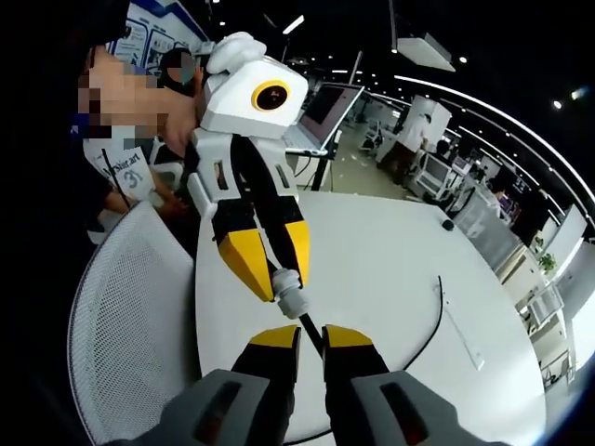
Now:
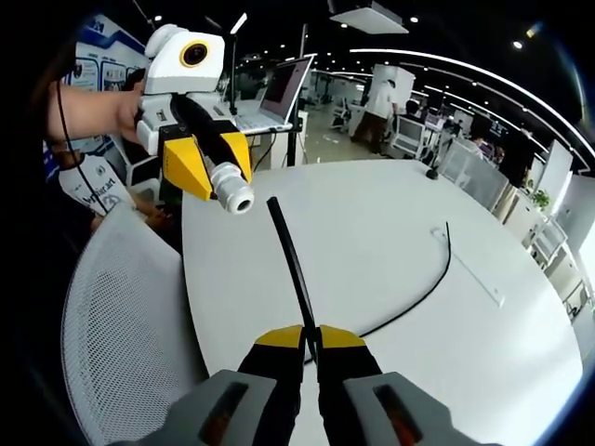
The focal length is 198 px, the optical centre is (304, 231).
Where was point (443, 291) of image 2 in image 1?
[428, 347]
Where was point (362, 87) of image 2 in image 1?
[397, 114]
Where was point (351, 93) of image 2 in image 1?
[387, 118]
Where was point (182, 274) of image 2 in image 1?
[193, 280]
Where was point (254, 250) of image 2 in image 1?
hidden
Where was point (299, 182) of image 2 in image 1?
[324, 209]
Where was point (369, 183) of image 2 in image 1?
[386, 225]
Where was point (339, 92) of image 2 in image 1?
[375, 115]
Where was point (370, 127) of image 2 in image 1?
[398, 158]
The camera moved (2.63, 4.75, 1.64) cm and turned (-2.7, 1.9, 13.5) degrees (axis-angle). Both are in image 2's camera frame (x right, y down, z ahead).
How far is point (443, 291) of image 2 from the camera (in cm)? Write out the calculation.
Match in image 1: (428, 347)
Lens distortion: too large to triangulate
Depth by eye ~ 32.4 cm
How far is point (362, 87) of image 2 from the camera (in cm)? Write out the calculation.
Match in image 1: (397, 114)
Lens distortion: too large to triangulate
Depth by eye ~ 410.7 cm
